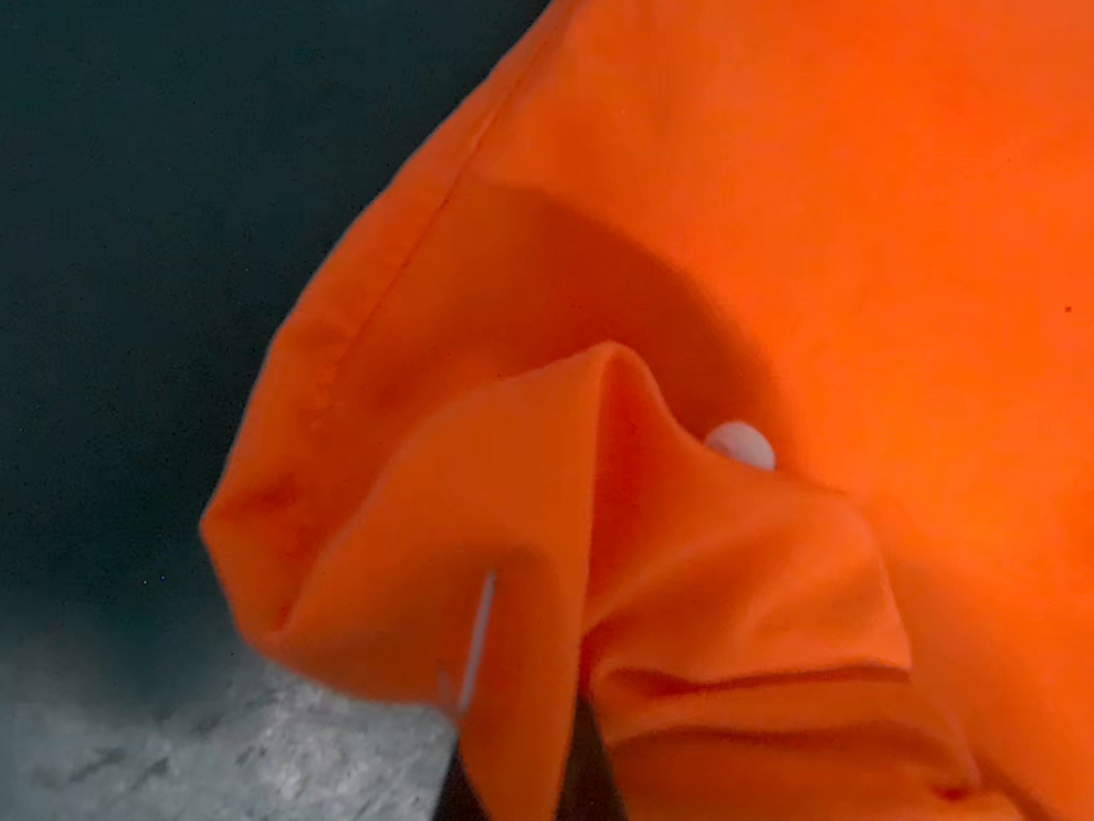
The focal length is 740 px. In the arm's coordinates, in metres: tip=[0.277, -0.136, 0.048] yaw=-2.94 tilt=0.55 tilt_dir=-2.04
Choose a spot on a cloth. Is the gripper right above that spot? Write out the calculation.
Cloth: pixel (1024, 143)
Going straight down, the gripper lands at: (457, 620)
Gap right in the image ~ 0.113 m
Gap up in the image ~ 0.081 m
Image right, in the arm's axes = (cos(yaw), sin(yaw)) = (cos(-2.94), sin(-2.94)) = (-0.980, -0.200)
Image up, in the arm's axes = (-sin(yaw), cos(yaw)) = (0.200, -0.980)
Move = gap right * image right + gap up * image up = 0.113 * (-0.980, -0.200) + 0.081 * (0.200, -0.980) = (-0.095, -0.102) m
Goal = tip + move = (0.277, -0.136) + (-0.095, -0.102) = (0.182, -0.238) m
Length of the move = sqrt((-0.095)**2 + (-0.102)**2) = 0.139 m
Lined up (within 0.02 m)? 0.139 >= 0.02, so no
